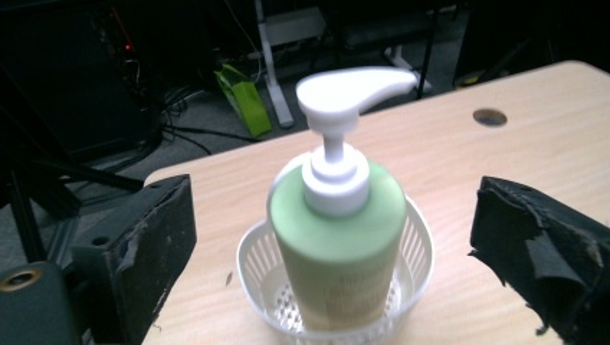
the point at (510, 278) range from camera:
8.3 centimeters
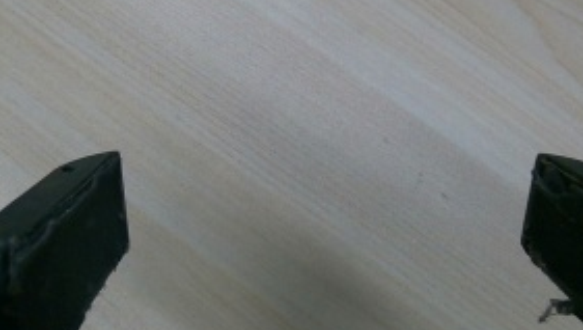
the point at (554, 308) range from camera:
14.5 centimeters
